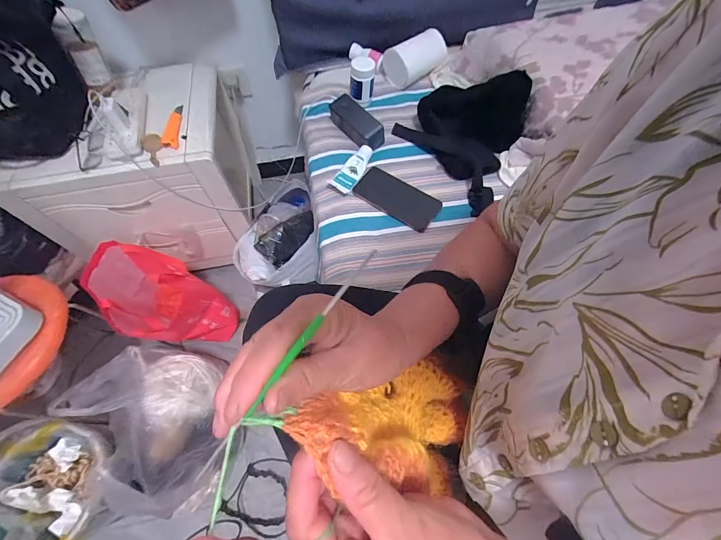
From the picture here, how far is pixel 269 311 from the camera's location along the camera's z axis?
0.42 metres

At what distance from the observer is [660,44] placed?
7.13 inches

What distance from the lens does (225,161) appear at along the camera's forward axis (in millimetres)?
1234

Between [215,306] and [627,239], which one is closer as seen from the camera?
[627,239]

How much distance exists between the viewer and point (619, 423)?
174 mm

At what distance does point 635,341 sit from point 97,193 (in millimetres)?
1085

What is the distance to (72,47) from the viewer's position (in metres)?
0.84

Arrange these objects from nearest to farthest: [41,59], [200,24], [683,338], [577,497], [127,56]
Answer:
[683,338] < [577,497] < [41,59] < [200,24] < [127,56]

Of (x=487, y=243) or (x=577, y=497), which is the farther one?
(x=487, y=243)

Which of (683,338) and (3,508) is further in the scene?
(3,508)

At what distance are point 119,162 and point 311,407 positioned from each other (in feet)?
2.94

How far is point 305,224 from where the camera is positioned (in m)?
0.95

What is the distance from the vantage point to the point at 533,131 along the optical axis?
0.66m

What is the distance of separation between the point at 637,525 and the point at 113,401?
0.96 meters

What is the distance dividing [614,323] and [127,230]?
44.96 inches

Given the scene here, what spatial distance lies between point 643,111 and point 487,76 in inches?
27.35

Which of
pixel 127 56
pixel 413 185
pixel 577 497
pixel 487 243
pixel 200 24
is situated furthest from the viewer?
pixel 127 56

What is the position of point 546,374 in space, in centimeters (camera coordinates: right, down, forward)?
(11.2, 6.3, 19.9)

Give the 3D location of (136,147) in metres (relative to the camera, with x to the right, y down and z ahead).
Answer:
(-0.545, -0.298, 0.806)

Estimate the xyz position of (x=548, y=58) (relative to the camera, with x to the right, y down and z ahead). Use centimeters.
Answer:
(39.5, -44.4, 69.4)

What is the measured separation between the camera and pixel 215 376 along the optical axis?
3.039 ft

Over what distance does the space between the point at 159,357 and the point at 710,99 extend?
3.488ft

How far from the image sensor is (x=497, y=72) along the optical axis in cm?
73.8
